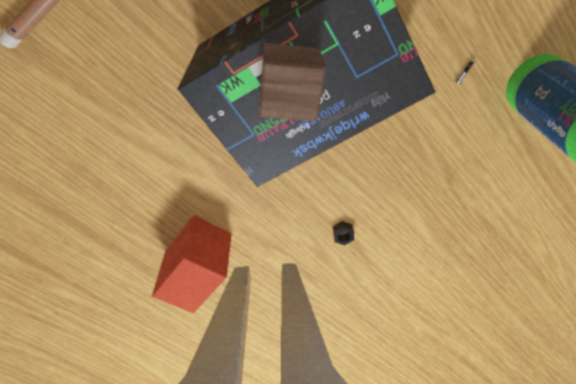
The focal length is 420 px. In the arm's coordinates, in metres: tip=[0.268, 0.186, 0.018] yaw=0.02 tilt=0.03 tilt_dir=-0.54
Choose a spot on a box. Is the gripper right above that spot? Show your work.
Box: at (352, 52)
Going straight down, the gripper lands at: (268, 88)
Offset right in the image ~ 0.046 m
Offset up in the image ~ 0.005 m
Image right, in the arm's axes = (cos(yaw), sin(yaw)) = (cos(0.02), sin(0.02)) = (1.000, 0.020)
Image up, in the arm's axes = (-sin(yaw), cos(yaw)) = (-0.020, 1.000)
Move = offset right * image right + offset up * image up = 0.046 * (1.000, 0.020) + 0.005 * (-0.020, 1.000) = (0.046, 0.006) m
Goal = tip + move = (0.268, 0.186) + (0.046, 0.006) = (0.314, 0.192) m
Length of the move = sqrt(0.046**2 + 0.006**2) = 0.046 m
Lined up (within 0.02 m)? 0.046 >= 0.02, so no
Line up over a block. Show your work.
Block: at (291, 81)
Going straight down, the gripper lands at: (268, 88)
Offset right in the image ~ 0.011 m
Offset up in the image ~ 0.003 m
Image right, in the arm's axes = (cos(yaw), sin(yaw)) = (cos(0.02), sin(0.02)) = (1.000, 0.020)
Image up, in the arm's axes = (-sin(yaw), cos(yaw)) = (-0.020, 1.000)
Move = offset right * image right + offset up * image up = 0.011 * (1.000, 0.020) + 0.003 * (-0.020, 1.000) = (0.011, 0.003) m
Goal = tip + move = (0.268, 0.186) + (0.011, 0.003) = (0.279, 0.189) m
Length of the move = sqrt(0.011**2 + 0.003**2) = 0.011 m
Already lined up (within 0.02 m)? 0.011 < 0.02, so yes
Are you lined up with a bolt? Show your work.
Bolt: at (464, 73)
Going straight down, the gripper lands at: (268, 88)
Offset right in the image ~ 0.147 m
Offset up in the image ~ -0.043 m, ignoring height (the point only appears above the landing spot because of the viewpoint)
Image right, in the arm's axes = (cos(yaw), sin(yaw)) = (cos(0.02), sin(0.02)) = (1.000, 0.020)
Image up, in the arm's axes = (-sin(yaw), cos(yaw)) = (-0.020, 1.000)
Move = offset right * image right + offset up * image up = 0.147 * (1.000, 0.020) + (-0.043) * (-0.020, 1.000) = (0.148, -0.040) m
Goal = tip + move = (0.268, 0.186) + (0.148, -0.040) = (0.416, 0.146) m
Length of the move = sqrt(0.148**2 + (-0.040)**2) = 0.153 m
Lined up (within 0.02 m)? 0.153 >= 0.02, so no
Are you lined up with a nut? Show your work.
Nut: at (345, 236)
Going straight down, the gripper lands at: (268, 88)
Offset right in the image ~ 0.056 m
Offset up in the image ~ -0.203 m
Image right, in the arm's axes = (cos(yaw), sin(yaw)) = (cos(0.02), sin(0.02)) = (1.000, 0.020)
Image up, in the arm's axes = (-sin(yaw), cos(yaw)) = (-0.020, 1.000)
Move = offset right * image right + offset up * image up = 0.056 * (1.000, 0.020) + (-0.203) * (-0.020, 1.000) = (0.060, -0.202) m
Goal = tip + move = (0.268, 0.186) + (0.060, -0.202) = (0.328, -0.016) m
Length of the move = sqrt(0.060**2 + (-0.202)**2) = 0.211 m
Lined up (within 0.02 m)? 0.211 >= 0.02, so no
